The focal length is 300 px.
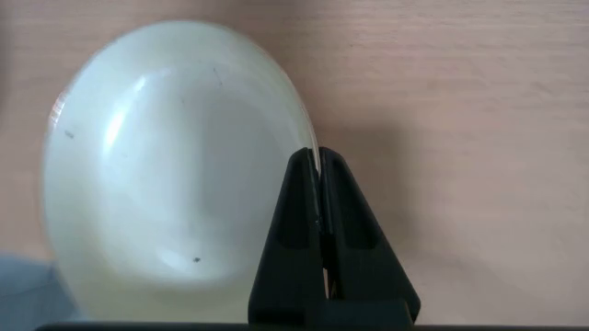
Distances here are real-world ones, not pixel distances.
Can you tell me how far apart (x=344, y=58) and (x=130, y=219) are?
0.144m

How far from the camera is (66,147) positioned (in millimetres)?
161

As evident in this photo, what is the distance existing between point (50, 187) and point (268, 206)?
117 mm

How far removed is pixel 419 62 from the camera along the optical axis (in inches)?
5.68

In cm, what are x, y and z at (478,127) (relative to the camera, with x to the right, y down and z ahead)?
(8.4, -1.7, 13.7)

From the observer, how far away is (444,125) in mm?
140

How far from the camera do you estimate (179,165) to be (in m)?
0.164

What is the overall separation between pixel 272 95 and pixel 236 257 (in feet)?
0.285

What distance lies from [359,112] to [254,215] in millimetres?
75

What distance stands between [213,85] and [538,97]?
0.151 metres

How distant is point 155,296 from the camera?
0.158m

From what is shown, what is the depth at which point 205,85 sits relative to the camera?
6.12 inches

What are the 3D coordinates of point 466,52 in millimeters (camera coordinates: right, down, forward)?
(80, -51, 140)

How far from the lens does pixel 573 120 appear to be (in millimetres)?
129

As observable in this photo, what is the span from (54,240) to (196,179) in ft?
0.260

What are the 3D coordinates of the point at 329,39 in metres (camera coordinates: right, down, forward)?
(0.018, -0.063, 0.155)

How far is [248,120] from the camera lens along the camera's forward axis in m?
0.155

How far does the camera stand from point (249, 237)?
0.520 ft
